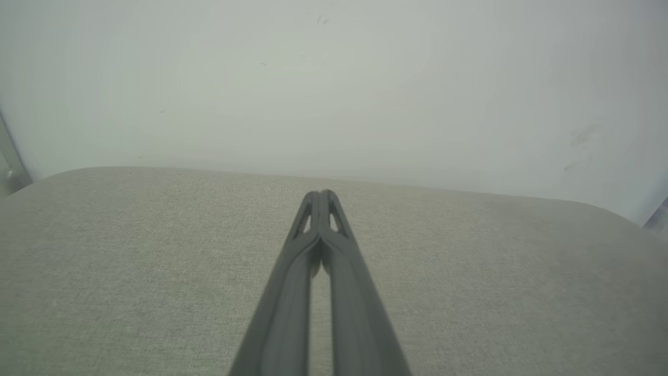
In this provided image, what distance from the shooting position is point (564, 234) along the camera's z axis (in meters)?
0.38

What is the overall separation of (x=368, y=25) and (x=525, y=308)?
51.2cm

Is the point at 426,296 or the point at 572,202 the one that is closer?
the point at 426,296

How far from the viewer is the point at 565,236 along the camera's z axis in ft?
1.23

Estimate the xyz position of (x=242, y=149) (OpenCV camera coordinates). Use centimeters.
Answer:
(-21.2, -6.8, 59.4)

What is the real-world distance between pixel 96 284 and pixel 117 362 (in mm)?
81

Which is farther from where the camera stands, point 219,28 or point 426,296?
point 219,28

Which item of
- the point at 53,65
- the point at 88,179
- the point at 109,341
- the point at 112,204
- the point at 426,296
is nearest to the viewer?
the point at 109,341

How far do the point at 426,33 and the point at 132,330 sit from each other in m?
0.62

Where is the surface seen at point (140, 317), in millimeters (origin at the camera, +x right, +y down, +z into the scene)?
(-150, 108, 191)

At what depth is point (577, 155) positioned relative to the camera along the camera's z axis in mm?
699

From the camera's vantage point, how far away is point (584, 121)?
0.65 meters

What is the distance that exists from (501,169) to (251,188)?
0.66m

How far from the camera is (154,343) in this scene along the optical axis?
17.6cm

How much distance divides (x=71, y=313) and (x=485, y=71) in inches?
29.17

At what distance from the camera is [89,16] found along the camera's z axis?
440 mm

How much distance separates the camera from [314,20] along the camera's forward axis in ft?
1.58

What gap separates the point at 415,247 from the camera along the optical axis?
11.99 inches

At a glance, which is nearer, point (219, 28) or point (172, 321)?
point (172, 321)

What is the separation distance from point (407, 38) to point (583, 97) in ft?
1.62

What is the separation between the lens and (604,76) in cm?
59.0

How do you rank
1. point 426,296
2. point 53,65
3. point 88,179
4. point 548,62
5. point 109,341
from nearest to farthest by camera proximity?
1. point 109,341
2. point 426,296
3. point 88,179
4. point 53,65
5. point 548,62

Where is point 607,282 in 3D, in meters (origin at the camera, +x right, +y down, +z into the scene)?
(0.336, 0.128, 0.294)
